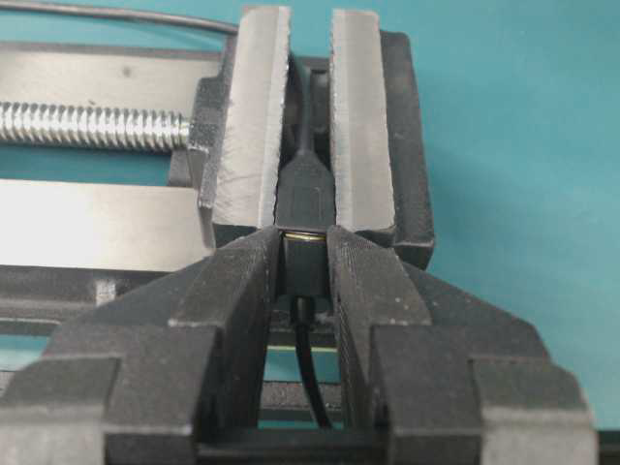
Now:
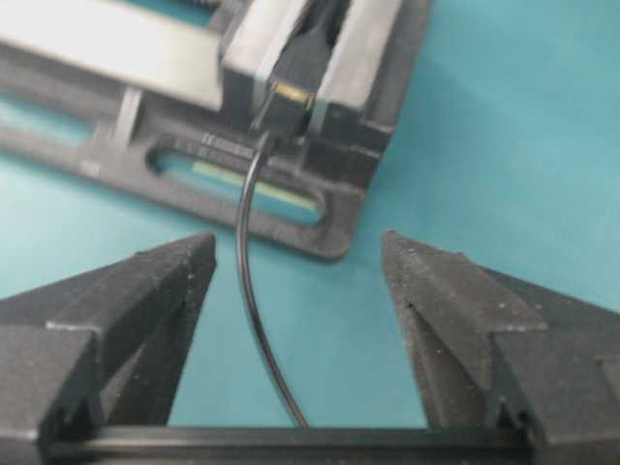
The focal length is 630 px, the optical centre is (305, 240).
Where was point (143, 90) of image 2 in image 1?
[118, 278]
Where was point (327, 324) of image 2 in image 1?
out of view
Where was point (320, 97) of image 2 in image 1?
[340, 229]
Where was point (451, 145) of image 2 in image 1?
[475, 229]
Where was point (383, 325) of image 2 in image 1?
out of view
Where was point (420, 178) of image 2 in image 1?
[459, 277]
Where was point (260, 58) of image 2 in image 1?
[255, 205]
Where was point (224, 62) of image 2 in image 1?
[214, 221]
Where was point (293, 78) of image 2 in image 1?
[300, 217]
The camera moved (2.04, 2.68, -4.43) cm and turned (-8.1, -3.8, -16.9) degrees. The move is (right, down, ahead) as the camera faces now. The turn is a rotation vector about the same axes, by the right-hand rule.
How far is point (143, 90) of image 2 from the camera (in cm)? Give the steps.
Match in image 1: (118, 278)
Lens distortion: small
With the camera's turn undone = (118, 278) rotated by (8.1, 3.8, 16.9) degrees = (171, 141)
Parallax in y = 141 - 90 = 51 px
Pixels from centre = 141 - 240 = -99 px
Depth = (focal length * move down - pixels from centre * move ahead) / parallax = (630 * 2.68 - (-99) * (-4.43)) / 51 = (1688.4 - 438.57) / 51 = 1249.83 / 51 = 24.5 cm
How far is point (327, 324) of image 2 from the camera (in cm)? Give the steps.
Match in image 1: out of view, so can't triangulate
Depth ~ 23.4 cm
